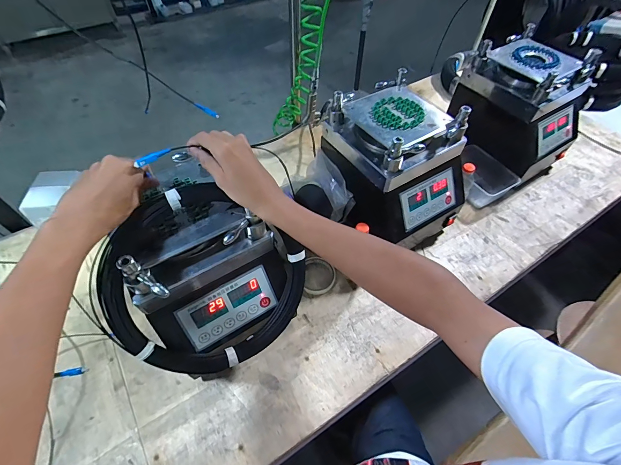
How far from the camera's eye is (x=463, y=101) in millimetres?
876

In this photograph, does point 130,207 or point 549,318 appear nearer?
point 130,207

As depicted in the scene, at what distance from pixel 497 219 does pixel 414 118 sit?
39.4 centimetres

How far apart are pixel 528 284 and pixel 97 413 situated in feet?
5.631

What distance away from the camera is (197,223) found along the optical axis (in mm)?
460

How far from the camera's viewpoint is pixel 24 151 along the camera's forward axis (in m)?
1.847

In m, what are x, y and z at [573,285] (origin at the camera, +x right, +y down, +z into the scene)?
(1.152, 0.232, 1.373)

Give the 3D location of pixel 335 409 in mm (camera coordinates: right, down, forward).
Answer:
(46, 316, 559)

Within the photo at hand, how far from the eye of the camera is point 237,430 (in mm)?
537

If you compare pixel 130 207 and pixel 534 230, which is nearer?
pixel 130 207

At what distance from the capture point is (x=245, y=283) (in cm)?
52.0

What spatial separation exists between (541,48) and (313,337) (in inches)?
35.50

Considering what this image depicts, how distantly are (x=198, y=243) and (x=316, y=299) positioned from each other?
0.322m

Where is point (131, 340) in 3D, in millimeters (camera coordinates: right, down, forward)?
(-250, 152, 437)

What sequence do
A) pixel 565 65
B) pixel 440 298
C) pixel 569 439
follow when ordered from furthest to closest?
pixel 565 65, pixel 440 298, pixel 569 439

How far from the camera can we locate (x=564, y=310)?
3.706 ft

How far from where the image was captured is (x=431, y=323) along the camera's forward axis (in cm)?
36.5

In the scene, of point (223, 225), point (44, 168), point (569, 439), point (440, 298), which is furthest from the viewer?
point (44, 168)

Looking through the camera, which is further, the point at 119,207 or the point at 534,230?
the point at 534,230

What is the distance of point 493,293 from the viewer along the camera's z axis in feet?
2.291

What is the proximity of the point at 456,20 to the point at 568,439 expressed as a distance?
5.739ft

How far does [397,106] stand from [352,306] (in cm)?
42.8

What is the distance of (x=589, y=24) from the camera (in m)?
1.267
